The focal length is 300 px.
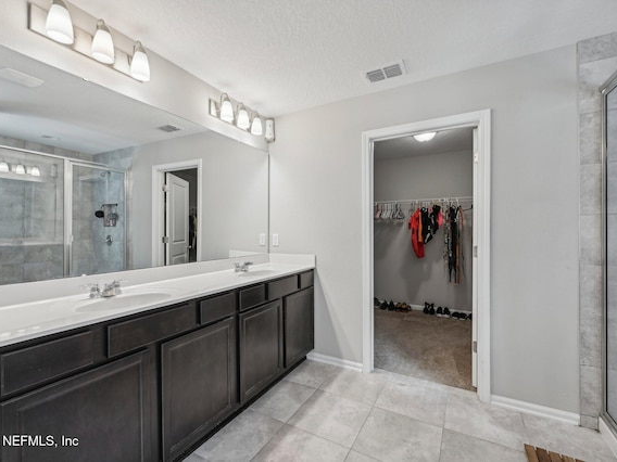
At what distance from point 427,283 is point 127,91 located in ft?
14.4

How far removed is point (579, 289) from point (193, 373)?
241 cm

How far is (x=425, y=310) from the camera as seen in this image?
4455 millimetres

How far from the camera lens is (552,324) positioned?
2.00 meters

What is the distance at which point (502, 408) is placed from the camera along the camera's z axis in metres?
2.10

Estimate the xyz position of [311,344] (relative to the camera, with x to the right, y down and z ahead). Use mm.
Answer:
(25, 1069, 2813)

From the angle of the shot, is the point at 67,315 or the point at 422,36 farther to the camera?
the point at 422,36

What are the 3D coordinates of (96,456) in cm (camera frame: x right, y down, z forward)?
(-86, 91, 120)

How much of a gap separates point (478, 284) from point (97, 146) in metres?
2.71

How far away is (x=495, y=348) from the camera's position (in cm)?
215

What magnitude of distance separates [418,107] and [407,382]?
2240mm

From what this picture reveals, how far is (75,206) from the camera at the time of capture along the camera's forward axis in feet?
5.46

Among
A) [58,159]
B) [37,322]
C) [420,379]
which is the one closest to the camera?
[37,322]

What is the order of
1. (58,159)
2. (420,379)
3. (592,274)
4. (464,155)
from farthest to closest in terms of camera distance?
(464,155)
(420,379)
(592,274)
(58,159)

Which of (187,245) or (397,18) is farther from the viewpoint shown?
(187,245)

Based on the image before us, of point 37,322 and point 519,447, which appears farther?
point 519,447

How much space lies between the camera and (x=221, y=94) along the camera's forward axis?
2.51m

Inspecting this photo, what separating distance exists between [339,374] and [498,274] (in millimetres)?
1499

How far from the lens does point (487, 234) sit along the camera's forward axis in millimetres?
2156

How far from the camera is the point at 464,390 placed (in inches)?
91.4

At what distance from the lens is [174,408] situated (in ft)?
4.97

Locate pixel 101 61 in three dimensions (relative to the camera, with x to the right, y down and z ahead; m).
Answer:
(-1.10, -0.90, 1.58)

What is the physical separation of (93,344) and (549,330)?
2616mm
